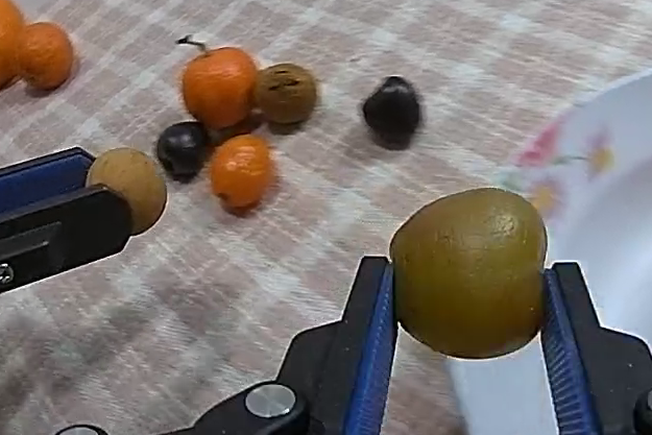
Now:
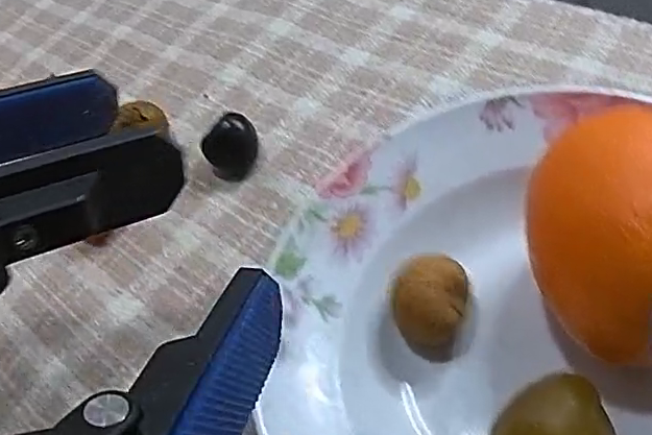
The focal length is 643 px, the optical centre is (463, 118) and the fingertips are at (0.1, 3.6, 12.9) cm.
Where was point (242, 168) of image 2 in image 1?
[405, 136]
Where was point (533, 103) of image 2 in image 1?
out of view
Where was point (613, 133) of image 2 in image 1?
out of view
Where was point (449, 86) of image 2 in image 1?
[616, 55]
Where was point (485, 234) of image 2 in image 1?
out of view
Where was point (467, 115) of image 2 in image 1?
out of view
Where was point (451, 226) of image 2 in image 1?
[640, 198]
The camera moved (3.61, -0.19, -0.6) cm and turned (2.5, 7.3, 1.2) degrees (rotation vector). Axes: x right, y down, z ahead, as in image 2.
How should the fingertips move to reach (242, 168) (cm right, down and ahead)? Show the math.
In image 1: (405, 136)
Lens distortion: too large to triangulate
Estimated depth ≈ 24.9 cm
Right of the camera ≈ -8.9 cm
Down from the camera ≈ 2.1 cm
From the fingertips = (right, down, depth) - fingertips = (-8.9, 2.1, 24.9) - (0.1, 3.6, 12.9) = (-9.0, -1.5, 12.0) cm
If I closed now, would that point be between the fingertips? no
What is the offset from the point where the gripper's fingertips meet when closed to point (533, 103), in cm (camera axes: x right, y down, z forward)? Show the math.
In image 1: out of view, so can't triangulate
Estimated depth ≈ 22.6 cm
Right of the camera = (x - centre x) · depth / focal length = (533 - 463) · 22.6 / 643 = 2.5 cm
Down from the camera = (y - centre y) · depth / focal length = (103 - 118) · 22.6 / 643 = -0.5 cm
From the fingertips = (right, down, depth) - fingertips = (2.5, -0.5, 22.6) - (0.1, 3.6, 12.9) = (2.4, -4.1, 9.7) cm
If I closed now, would that point be between the fingertips? no
